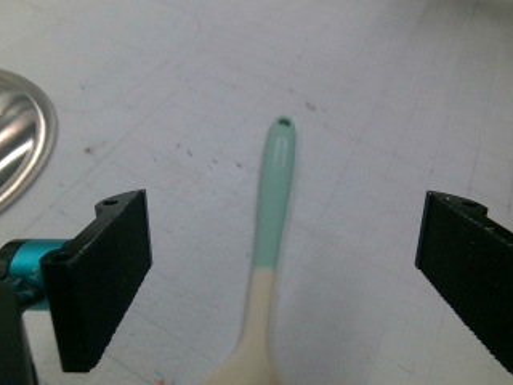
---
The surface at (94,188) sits 7 inches from the camera.
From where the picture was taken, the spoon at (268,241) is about 7 inches away.
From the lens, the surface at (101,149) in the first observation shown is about 8 inches away.
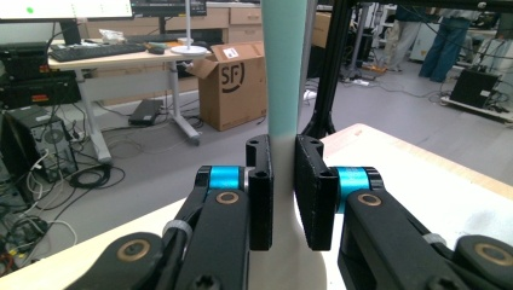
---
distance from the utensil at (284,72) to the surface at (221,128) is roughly 80 inches
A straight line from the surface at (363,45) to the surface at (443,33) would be 41 inches long.
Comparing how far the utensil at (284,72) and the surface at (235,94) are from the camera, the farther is the surface at (235,94).
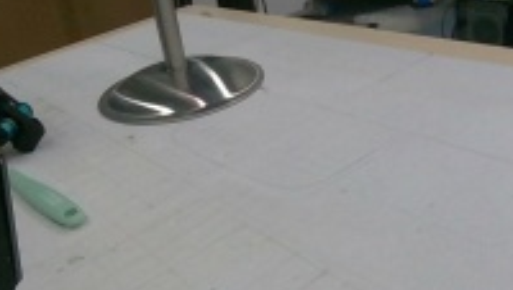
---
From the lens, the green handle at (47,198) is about 13 inches away.
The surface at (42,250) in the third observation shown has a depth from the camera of 12 inches.
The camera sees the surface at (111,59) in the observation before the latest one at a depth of 52 inches.
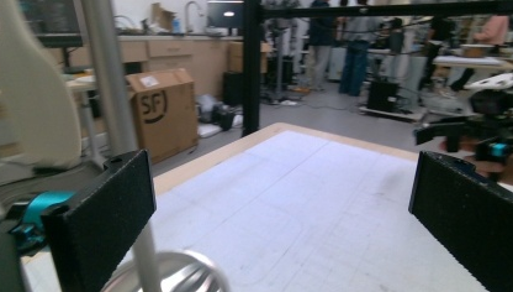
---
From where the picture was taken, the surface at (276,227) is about 15 inches away.
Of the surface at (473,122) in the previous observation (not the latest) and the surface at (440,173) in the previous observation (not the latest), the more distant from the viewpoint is the surface at (473,122) in the previous observation (not the latest).
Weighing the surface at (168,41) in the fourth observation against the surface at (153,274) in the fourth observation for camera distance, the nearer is the surface at (153,274) in the fourth observation.
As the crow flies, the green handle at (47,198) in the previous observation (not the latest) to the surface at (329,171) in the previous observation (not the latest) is 7 inches.
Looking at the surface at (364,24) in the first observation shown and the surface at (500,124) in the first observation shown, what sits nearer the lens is the surface at (500,124) in the first observation shown.
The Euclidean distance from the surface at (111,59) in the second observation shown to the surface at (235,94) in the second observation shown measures 36 inches.
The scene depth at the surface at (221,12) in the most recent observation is 147 inches.
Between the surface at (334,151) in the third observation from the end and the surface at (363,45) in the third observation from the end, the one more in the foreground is the surface at (334,151) in the third observation from the end.
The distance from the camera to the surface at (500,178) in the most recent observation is 16 inches.
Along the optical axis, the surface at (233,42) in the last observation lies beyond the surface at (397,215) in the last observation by 125 inches.
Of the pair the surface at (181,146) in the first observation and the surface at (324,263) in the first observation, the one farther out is the surface at (181,146) in the first observation.
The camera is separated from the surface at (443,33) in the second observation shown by 144 inches.
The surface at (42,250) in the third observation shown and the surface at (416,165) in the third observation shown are 8 inches apart.
